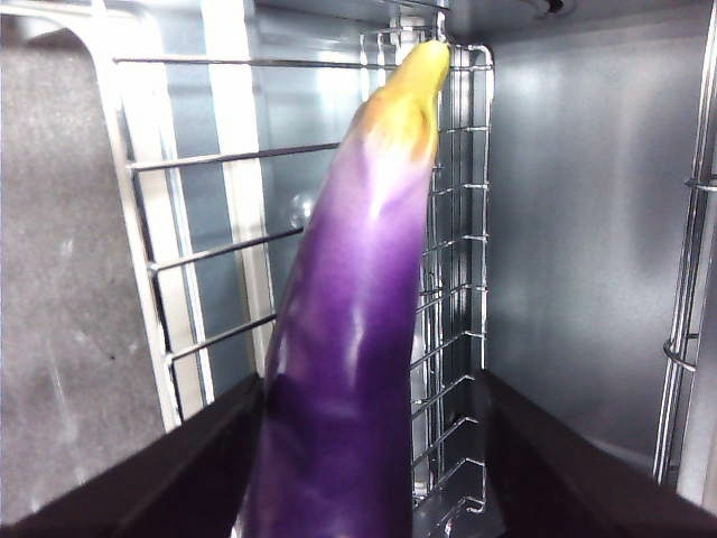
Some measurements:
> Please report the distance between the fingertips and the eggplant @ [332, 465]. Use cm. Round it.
2cm
